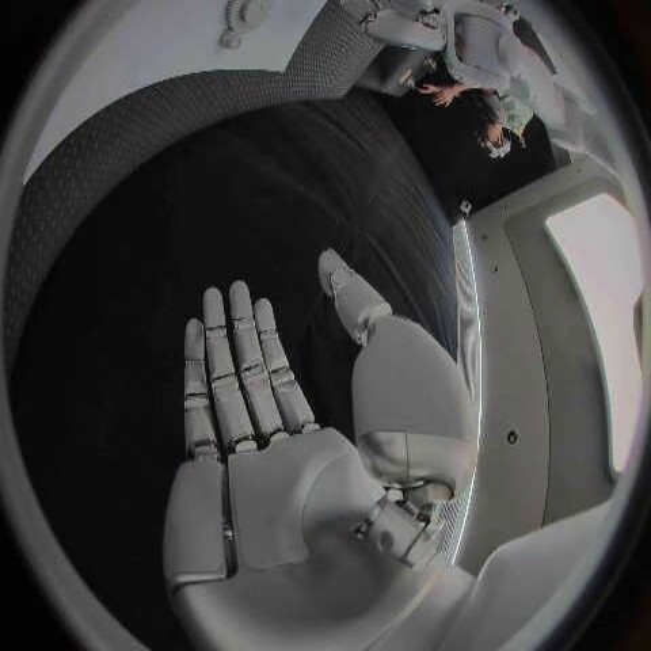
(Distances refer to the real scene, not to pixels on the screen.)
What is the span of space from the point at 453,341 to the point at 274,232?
4.790ft

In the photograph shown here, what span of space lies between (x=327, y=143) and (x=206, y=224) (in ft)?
2.558

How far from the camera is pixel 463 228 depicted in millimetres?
2401

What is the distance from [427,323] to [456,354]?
561 millimetres

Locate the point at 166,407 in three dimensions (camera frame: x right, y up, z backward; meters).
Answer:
(-0.329, -0.142, -0.293)

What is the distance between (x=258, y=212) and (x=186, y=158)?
30.2cm

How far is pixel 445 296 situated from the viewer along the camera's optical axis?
1.327 meters

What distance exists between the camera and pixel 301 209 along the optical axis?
0.611m

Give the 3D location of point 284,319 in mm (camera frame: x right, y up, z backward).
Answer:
(-98, 11, -492)

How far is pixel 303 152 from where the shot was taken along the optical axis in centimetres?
68.6

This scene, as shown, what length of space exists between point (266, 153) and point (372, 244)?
1.834 feet

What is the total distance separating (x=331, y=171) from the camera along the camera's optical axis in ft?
2.508

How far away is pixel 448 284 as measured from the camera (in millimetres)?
1465

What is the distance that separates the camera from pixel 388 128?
1.687 meters

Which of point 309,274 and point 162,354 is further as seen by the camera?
point 309,274

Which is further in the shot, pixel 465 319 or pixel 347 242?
pixel 465 319

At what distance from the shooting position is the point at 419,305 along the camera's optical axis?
0.968m

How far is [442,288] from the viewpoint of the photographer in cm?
132.2

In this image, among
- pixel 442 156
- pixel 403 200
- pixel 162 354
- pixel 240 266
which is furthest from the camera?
pixel 442 156

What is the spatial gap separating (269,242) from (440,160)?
3.145 metres

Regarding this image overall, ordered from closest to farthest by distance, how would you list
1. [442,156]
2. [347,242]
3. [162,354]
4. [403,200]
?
[162,354] < [347,242] < [403,200] < [442,156]

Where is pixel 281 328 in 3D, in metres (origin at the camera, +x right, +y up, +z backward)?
(-0.103, -0.009, -0.481)

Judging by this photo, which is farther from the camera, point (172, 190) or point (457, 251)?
point (457, 251)
